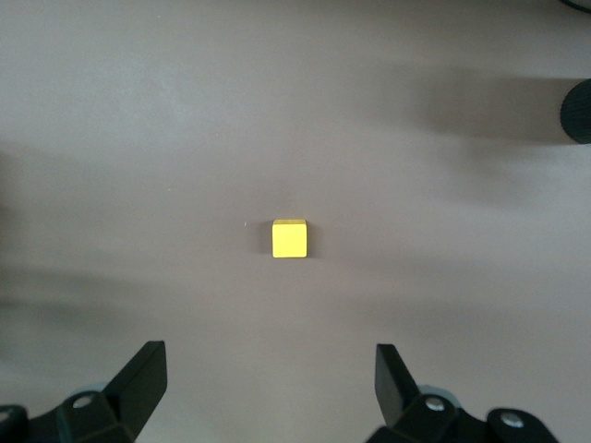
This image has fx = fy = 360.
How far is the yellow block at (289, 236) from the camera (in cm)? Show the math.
Real span ~ 5.5 cm
Edge pixels: (289, 220), (289, 257)
Apparent span = 257 - 220 = 37 px
Distance from the camera = focal length * real span / apparent span = 360 * 5.5 / 37 = 53.5 cm
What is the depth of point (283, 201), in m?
0.564
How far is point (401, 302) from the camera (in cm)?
58.9
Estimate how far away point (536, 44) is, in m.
0.521
